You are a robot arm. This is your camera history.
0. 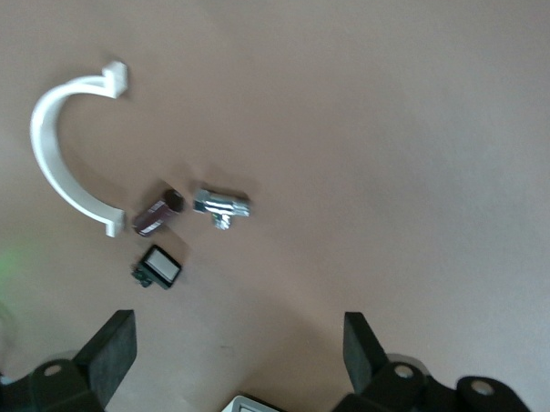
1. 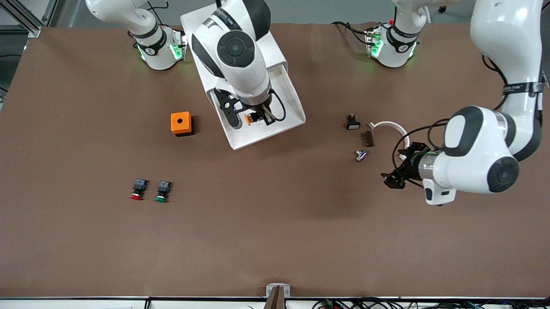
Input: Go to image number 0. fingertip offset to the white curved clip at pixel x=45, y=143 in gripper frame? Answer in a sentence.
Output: Reaching the white curved clip at pixel x=45, y=143 means the fingers travel 22.0 centimeters left, 10.1 centimeters up and 21.9 centimeters forward.
